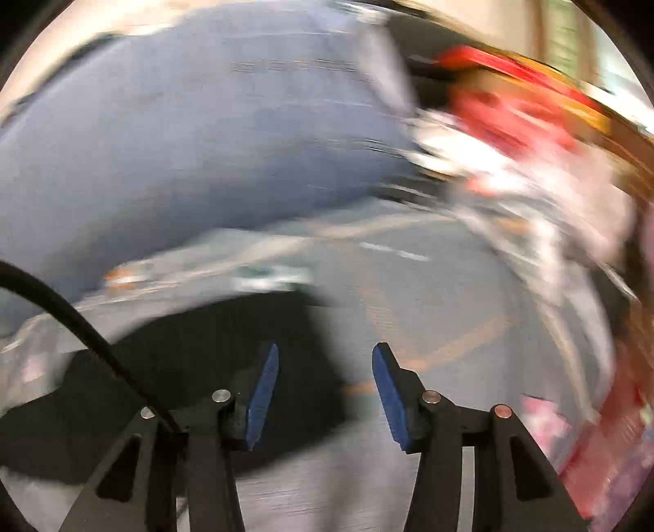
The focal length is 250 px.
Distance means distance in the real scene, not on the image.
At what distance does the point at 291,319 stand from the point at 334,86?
0.378 m

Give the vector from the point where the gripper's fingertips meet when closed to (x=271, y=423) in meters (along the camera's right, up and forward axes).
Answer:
(-0.041, -0.073, 0.042)

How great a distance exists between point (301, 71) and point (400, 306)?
38.8 cm

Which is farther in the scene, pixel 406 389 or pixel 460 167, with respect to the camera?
pixel 460 167

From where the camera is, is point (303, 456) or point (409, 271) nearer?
point (303, 456)

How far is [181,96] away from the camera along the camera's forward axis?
0.262 meters

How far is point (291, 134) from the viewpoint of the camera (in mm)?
345

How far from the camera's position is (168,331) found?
21.2cm

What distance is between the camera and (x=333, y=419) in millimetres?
172

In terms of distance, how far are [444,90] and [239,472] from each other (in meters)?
0.712

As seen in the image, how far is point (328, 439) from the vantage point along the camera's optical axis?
162 millimetres

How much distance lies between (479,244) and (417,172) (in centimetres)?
21.5

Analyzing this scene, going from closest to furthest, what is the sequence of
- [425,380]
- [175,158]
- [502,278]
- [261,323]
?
[425,380] < [261,323] < [502,278] < [175,158]

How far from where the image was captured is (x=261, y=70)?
284mm

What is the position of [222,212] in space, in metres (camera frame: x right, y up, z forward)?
(-0.158, 0.110, 0.364)

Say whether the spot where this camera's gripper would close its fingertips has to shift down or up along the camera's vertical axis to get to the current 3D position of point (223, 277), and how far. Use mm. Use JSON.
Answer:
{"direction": "up", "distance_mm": 42}

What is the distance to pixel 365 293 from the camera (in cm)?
25.6

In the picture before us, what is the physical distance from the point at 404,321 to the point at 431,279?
0.070m

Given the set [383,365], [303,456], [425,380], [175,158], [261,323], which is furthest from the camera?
[175,158]

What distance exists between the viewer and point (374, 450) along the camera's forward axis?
6.01 inches

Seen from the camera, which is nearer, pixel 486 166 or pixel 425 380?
pixel 425 380

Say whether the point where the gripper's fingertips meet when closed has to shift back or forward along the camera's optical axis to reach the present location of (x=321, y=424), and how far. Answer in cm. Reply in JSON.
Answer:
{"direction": "forward", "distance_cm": 4.1}

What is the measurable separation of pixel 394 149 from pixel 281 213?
9.43 inches

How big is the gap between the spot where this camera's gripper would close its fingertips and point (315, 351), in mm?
88

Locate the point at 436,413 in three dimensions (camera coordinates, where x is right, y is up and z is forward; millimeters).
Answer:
(36, -42, 66)

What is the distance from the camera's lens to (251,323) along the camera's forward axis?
0.225m

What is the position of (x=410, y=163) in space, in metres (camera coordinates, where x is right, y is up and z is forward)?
(0.171, 0.230, 0.428)
